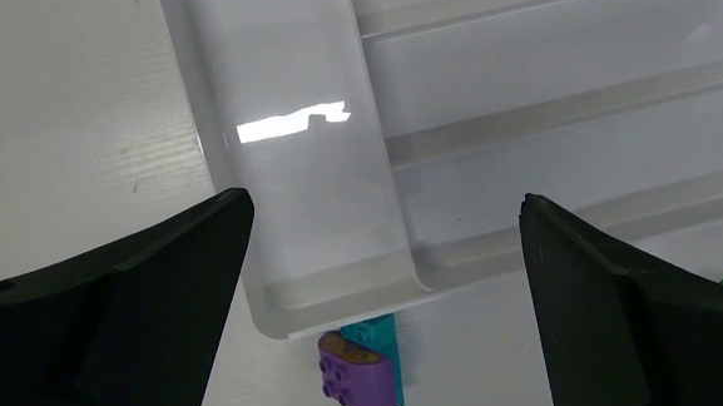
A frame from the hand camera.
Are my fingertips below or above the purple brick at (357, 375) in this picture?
The fingertips appear above the purple brick at (357, 375) in the picture.
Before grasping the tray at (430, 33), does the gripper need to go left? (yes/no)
No
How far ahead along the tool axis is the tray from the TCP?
The tray: 0.179 m.
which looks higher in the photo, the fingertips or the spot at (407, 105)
The spot at (407, 105) is higher in the photo.
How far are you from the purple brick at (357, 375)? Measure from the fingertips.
Looks like 0.185 m.
